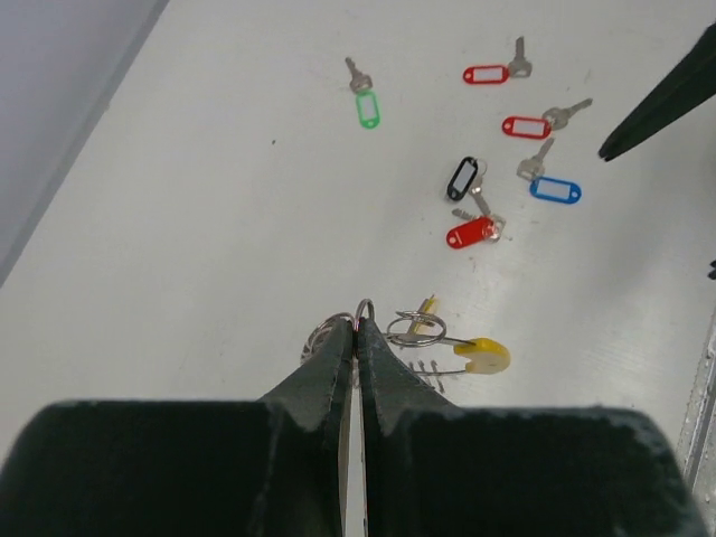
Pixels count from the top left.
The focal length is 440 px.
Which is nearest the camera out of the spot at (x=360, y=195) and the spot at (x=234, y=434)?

The spot at (x=234, y=434).

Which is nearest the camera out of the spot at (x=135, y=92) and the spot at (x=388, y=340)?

The spot at (x=388, y=340).

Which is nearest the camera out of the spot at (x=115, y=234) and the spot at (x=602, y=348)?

The spot at (x=602, y=348).

